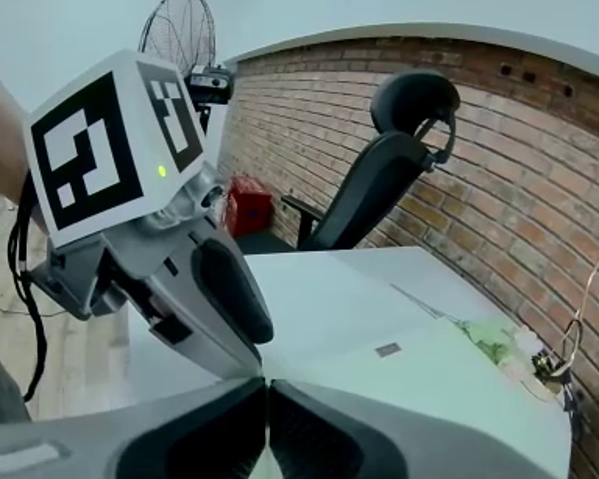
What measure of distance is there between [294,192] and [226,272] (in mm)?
1206

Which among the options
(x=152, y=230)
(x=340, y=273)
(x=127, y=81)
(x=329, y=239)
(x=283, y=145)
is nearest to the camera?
(x=127, y=81)

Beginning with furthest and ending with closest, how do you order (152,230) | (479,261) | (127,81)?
(479,261) > (152,230) > (127,81)

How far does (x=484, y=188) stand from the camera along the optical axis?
617 millimetres

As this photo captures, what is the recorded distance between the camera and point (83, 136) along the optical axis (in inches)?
2.67

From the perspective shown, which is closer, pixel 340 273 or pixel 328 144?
pixel 340 273

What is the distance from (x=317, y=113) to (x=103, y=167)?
50.50 inches

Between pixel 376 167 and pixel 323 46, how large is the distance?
1173mm

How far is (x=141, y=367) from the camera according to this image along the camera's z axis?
0.171 m

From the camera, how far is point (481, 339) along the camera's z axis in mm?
312

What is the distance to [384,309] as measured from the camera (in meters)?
0.375

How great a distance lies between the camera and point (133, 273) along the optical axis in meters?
0.084

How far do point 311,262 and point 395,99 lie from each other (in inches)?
13.76

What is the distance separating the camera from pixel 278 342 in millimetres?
254

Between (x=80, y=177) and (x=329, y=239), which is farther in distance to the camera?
(x=329, y=239)

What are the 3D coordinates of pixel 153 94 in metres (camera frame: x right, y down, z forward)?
(-0.060, -0.064, 0.083)

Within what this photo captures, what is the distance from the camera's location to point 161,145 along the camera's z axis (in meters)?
0.084

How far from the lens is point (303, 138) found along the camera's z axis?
4.175 feet

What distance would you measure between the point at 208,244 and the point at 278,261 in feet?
0.825

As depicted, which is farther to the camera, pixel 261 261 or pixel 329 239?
pixel 329 239

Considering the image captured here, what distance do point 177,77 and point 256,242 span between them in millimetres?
991

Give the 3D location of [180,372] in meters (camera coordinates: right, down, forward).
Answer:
(-0.109, 0.122, 0.182)

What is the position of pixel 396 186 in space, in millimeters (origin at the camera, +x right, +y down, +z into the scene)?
(238, -131, 565)
